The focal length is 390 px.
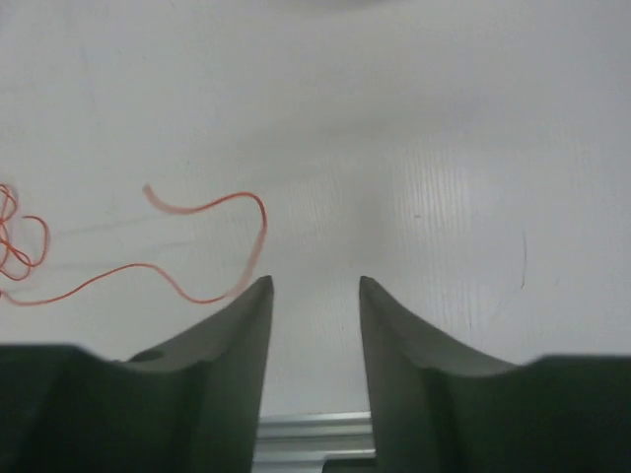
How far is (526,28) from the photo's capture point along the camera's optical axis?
0.29m

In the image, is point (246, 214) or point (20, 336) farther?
point (20, 336)

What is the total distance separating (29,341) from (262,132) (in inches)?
13.38

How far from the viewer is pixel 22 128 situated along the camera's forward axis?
36.8cm

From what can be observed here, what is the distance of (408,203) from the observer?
1.075 ft

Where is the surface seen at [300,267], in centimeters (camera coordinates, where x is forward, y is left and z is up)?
(35.2, 1.5, -2.4)

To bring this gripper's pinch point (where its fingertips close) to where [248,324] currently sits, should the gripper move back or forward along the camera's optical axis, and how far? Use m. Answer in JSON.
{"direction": "back", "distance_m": 0.055}

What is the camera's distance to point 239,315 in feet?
0.33

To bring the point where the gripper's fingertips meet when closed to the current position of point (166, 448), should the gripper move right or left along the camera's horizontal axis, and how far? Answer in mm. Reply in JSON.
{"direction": "left", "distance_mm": 20}

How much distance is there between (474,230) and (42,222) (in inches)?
16.24

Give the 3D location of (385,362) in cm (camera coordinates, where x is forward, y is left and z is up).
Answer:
(8.5, -1.5, -2.7)

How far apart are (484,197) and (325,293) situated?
0.522ft

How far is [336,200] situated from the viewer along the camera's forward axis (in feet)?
1.10

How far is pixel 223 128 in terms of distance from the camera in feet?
1.11

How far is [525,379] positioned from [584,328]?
1.196 feet

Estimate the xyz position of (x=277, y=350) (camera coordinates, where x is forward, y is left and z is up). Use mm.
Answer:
(370, 38, -105)

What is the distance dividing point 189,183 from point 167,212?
0.04 metres

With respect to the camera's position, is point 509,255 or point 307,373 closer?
point 509,255

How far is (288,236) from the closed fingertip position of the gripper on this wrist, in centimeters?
20.1

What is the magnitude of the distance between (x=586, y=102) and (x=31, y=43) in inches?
19.00

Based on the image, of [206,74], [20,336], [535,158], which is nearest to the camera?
[535,158]

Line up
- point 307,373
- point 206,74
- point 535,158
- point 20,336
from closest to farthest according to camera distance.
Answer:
point 535,158 → point 206,74 → point 307,373 → point 20,336

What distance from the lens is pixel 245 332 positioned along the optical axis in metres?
0.09

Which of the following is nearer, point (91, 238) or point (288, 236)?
point (288, 236)

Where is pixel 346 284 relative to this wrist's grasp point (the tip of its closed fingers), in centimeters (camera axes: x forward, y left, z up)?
(19.9, -2.8, -2.1)

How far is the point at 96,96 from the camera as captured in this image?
1.156ft

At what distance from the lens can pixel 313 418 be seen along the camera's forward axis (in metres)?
0.38
